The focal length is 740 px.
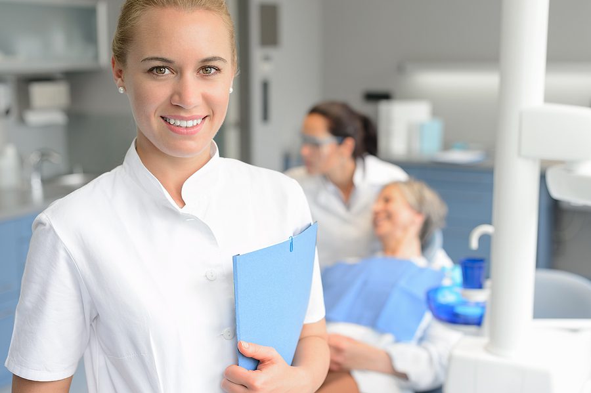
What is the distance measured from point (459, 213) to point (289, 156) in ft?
4.55

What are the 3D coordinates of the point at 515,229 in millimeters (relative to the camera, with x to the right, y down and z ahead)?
(223, 34, 747)

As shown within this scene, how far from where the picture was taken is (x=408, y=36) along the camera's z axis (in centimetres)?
578

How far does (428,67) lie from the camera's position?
18.4 ft

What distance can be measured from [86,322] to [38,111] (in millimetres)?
3770

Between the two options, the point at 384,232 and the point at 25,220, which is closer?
the point at 384,232

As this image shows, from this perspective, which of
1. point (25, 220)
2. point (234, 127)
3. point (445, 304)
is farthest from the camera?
point (234, 127)

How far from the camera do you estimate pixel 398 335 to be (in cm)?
240

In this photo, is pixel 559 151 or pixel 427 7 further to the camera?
pixel 427 7

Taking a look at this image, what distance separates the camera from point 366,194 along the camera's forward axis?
347 cm

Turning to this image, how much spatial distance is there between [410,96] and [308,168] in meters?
2.47

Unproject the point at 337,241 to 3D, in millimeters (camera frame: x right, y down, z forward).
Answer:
(195, 206, 3396)

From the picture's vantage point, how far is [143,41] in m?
0.98

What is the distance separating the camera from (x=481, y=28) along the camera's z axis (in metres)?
5.48

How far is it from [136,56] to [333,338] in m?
1.51

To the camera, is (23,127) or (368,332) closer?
(368,332)

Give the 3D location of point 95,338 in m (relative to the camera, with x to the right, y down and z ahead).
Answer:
(-0.29, 0.20, 1.06)

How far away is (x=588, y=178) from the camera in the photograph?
691 millimetres

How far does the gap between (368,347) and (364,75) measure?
4.02 m

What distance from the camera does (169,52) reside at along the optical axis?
0.96 m

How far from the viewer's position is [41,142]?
4.64 metres

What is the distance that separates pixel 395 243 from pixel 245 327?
6.79 feet

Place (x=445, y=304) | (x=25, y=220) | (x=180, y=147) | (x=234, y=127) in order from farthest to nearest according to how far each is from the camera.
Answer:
(x=234, y=127) > (x=25, y=220) > (x=445, y=304) > (x=180, y=147)
